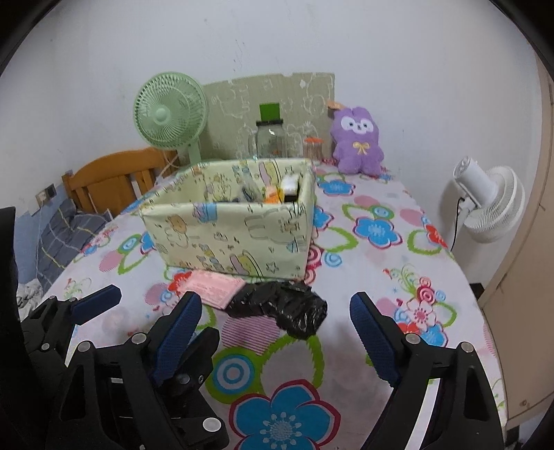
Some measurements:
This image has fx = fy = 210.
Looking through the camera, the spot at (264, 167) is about 32 centimetres away.
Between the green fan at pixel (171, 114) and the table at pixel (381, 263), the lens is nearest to the table.
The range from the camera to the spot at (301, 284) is 20 centimetres.
